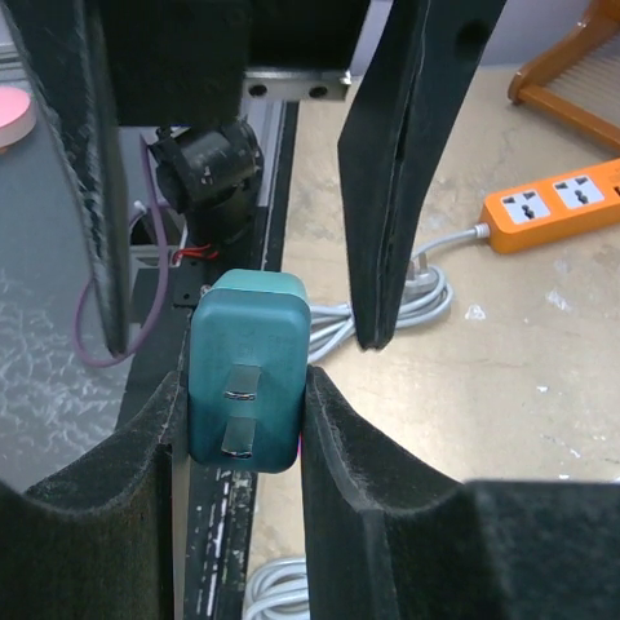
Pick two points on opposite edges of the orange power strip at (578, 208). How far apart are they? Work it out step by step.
Real size ≈ 5.6 cm
Edges: (569, 173), (585, 231)
Size in the image = √((585 − 569)² + (231 − 173)²) = 60 px
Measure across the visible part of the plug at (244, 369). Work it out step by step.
Real size ≈ 2.6 cm
Edges: (189, 365), (304, 375)
Size in the image = √((304 − 189)² + (375 − 365)²) = 115 px
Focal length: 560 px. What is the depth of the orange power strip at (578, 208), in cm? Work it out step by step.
Distance = focal length × real size ÷ size in the image = 560 × 5.6 ÷ 60 = 52.3 cm
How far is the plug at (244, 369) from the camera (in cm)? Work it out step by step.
Distance = focal length × real size ÷ size in the image = 560 × 2.6 ÷ 115 = 12.7 cm
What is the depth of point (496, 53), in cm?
67.8
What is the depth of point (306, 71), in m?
0.179
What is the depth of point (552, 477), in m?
0.414
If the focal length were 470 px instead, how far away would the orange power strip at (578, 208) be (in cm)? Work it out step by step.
Distance = focal length × real size ÷ size in the image = 470 × 5.6 ÷ 60 = 43.9 cm
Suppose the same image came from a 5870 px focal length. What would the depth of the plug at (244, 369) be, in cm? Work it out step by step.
Distance = focal length × real size ÷ size in the image = 5870 × 2.6 ÷ 115 = 132.7 cm
